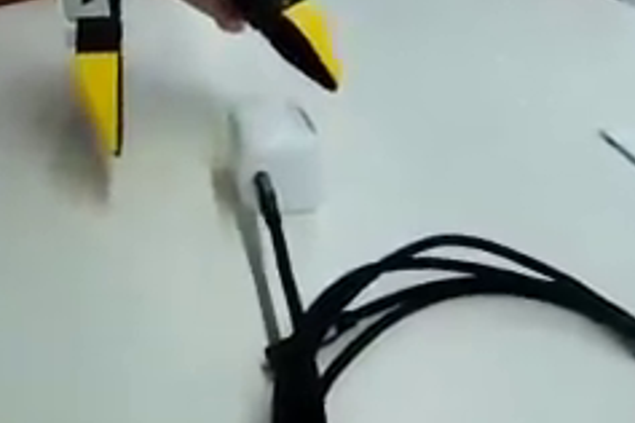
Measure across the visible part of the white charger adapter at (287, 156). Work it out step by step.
Physical span ≈ 3.7 cm
Opposite edges: (231, 156), (320, 156)
Apparent span = 320 - 231 = 89 px
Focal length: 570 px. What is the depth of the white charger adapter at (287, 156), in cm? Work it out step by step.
Depth = focal length · physical span / apparent span = 570 · 3.7 / 89 = 23.7 cm
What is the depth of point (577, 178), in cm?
28.9
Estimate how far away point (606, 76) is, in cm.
46.1
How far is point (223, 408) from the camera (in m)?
0.163
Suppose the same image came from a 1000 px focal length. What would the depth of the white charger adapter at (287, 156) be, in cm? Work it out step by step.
Depth = focal length · physical span / apparent span = 1000 · 3.7 / 89 = 41.6 cm
